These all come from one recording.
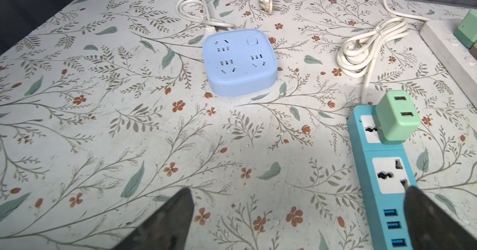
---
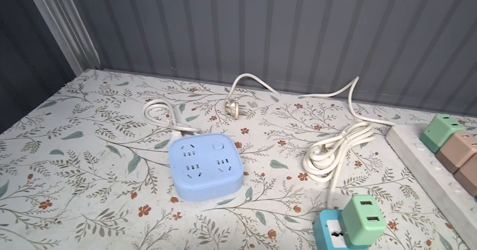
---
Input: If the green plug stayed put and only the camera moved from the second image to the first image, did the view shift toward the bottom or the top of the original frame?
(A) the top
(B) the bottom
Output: B
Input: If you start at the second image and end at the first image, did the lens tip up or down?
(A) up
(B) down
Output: B
